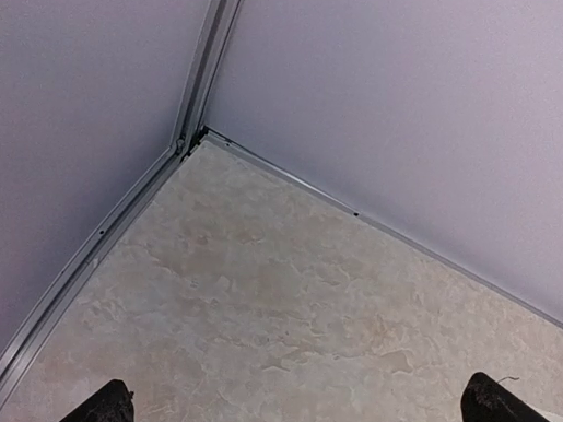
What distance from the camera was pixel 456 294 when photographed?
50.8 cm

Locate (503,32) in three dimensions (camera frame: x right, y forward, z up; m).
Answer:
(0.244, 0.347, 0.199)

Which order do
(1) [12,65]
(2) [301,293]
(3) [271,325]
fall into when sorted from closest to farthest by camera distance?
1. (1) [12,65]
2. (3) [271,325]
3. (2) [301,293]

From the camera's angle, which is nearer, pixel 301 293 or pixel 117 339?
pixel 117 339

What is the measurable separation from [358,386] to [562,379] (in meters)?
0.406

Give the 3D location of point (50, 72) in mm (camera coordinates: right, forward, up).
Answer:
(-148, 207, 88)

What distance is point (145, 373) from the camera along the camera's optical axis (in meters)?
0.302

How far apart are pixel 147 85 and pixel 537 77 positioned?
0.432 metres

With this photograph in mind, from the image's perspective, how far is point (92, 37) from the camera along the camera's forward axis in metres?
0.229

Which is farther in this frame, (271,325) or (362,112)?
(362,112)

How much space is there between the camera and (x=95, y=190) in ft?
1.166

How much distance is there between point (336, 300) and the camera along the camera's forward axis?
42.9cm

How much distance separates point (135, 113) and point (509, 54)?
1.353ft

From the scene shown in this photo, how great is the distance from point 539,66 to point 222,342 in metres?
0.457

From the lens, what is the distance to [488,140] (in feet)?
1.422

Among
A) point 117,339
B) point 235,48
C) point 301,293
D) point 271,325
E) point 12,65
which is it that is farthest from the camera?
point 235,48

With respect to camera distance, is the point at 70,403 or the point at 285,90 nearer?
the point at 70,403

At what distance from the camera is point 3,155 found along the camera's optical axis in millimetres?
198

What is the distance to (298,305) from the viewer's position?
0.406m

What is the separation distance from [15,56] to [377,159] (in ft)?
1.424

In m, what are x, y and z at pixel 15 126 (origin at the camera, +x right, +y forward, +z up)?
(-0.165, 0.197, 0.052)

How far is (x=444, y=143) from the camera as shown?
1.499 ft

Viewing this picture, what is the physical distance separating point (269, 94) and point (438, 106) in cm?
21.6
